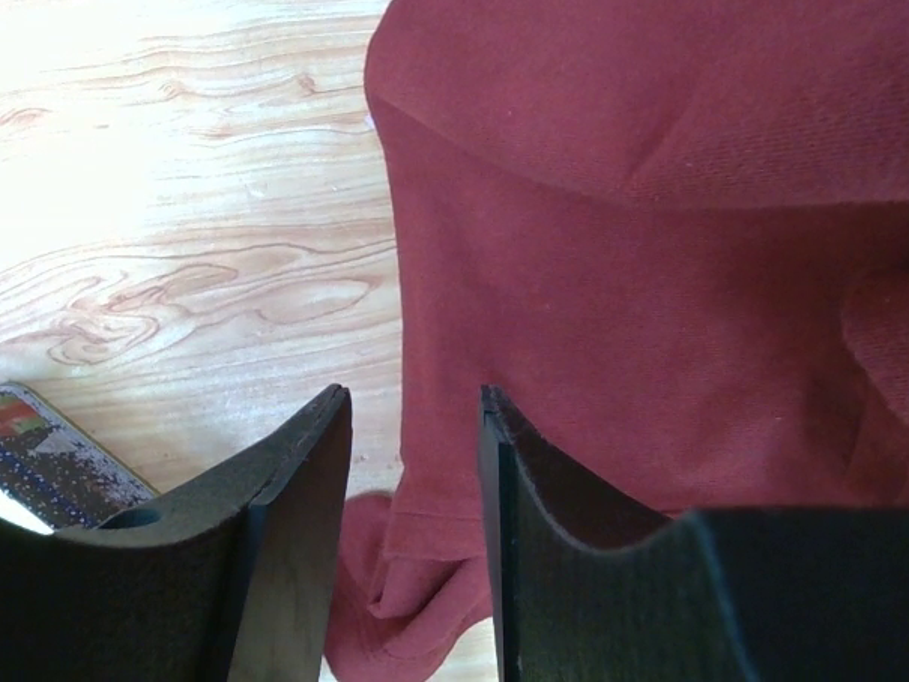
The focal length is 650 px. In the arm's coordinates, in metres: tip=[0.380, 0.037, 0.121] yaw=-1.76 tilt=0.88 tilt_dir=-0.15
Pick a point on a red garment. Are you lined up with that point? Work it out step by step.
Red garment: pixel (733, 156)
Spot straight below the gripper: (428, 380)
Error right in the picture ~ 0.054 m
Error up in the picture ~ 0.044 m
Picture right, in the arm's axes = (cos(yaw), sin(yaw)) = (cos(-1.76), sin(-1.76)) = (-0.188, -0.982)
Picture up, in the arm's axes = (-sin(yaw), cos(yaw)) = (0.982, -0.188)
Move = error right * picture right + error up * picture up = 0.054 * (-0.188, -0.982) + 0.044 * (0.982, -0.188) = (0.033, -0.061) m
New position = tip + move = (0.380, 0.037) + (0.033, -0.061) = (0.413, -0.024) m
Distance to move = sqrt(0.033**2 + (-0.061)**2) = 0.069 m
Lined up (within 0.02 m)? 0.069 >= 0.02, so no
